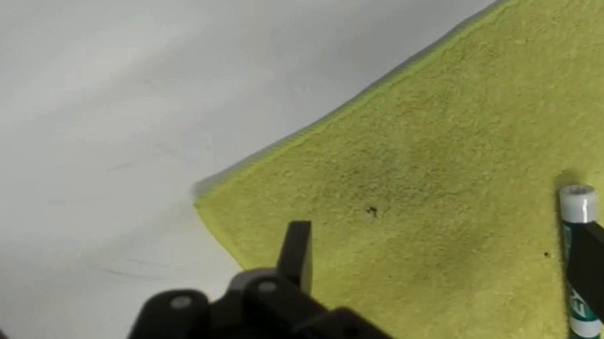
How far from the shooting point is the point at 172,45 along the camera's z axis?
240 mm

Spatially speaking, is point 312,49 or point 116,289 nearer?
point 312,49

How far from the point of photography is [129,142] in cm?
25.4

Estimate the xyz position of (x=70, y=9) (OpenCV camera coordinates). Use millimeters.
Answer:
(-106, -74, 235)

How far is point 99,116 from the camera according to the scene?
0.821 feet

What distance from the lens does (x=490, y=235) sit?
0.272 meters

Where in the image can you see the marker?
(578,205)

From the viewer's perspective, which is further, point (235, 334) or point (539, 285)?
point (539, 285)

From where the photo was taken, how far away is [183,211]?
266 millimetres

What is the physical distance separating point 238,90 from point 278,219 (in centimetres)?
7.2

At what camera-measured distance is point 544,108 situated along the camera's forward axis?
251 millimetres

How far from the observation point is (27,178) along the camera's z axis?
0.851ft

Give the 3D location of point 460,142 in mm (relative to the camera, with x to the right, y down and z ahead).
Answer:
(86, -15, 256)

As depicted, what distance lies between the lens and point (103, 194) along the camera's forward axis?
263mm

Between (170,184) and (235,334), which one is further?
(170,184)

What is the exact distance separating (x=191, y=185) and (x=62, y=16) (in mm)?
98

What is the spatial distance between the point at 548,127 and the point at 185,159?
196mm

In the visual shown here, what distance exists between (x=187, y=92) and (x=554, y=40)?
0.190m
